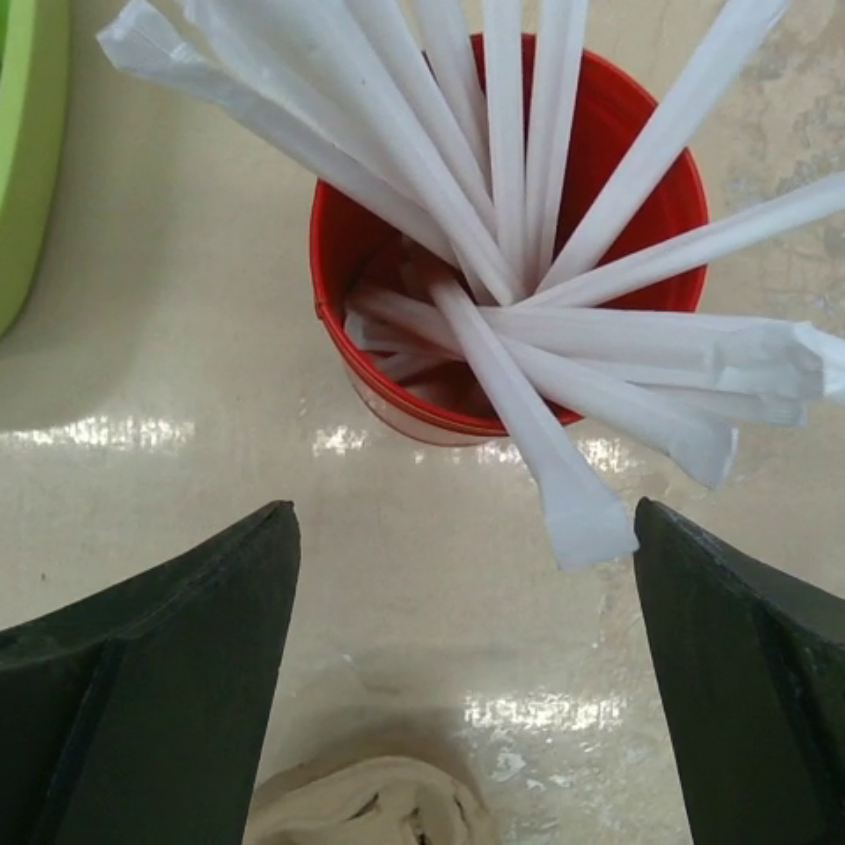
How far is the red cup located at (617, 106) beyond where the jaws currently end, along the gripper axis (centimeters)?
Looks like 11.3 centimetres.

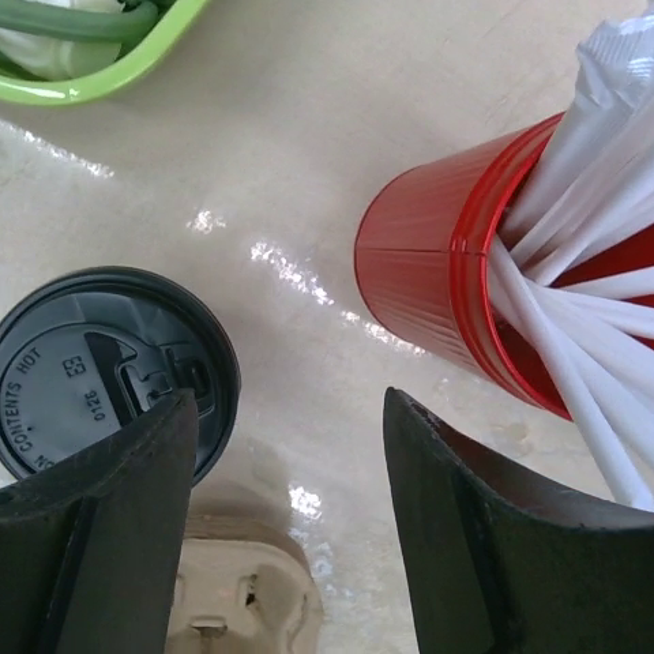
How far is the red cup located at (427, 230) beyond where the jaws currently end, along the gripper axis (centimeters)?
Looks like 7.5 centimetres.

